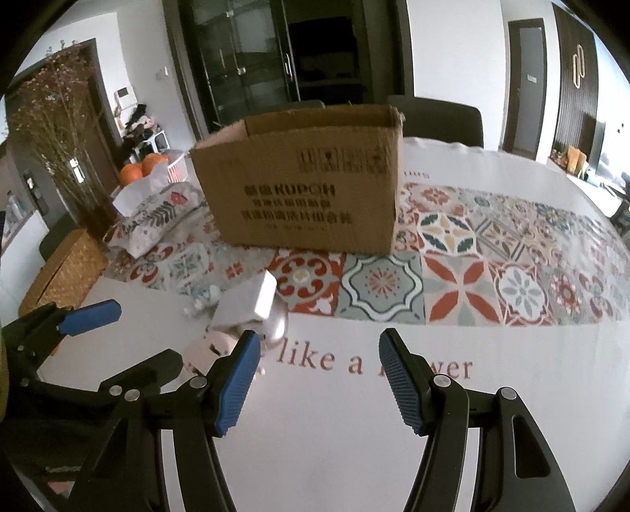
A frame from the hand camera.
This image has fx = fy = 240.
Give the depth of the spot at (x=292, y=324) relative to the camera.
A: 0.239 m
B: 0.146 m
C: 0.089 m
A
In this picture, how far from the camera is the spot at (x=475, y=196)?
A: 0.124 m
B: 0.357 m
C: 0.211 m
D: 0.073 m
B
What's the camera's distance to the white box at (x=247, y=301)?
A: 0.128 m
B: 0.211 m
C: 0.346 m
B
